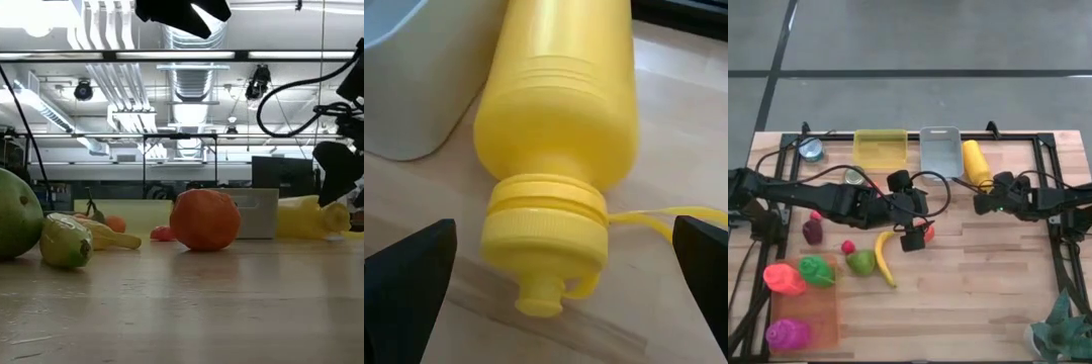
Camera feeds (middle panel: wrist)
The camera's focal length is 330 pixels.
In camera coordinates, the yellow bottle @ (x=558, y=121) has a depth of 0.119 m.
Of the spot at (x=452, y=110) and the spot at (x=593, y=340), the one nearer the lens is the spot at (x=593, y=340).
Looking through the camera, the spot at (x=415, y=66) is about 0.140 m away.
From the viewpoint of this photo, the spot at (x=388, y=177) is 0.183 m away.
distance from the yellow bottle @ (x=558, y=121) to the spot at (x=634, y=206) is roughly 0.077 m
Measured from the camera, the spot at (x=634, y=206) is 0.173 m away.
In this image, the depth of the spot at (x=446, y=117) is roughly 0.183 m.
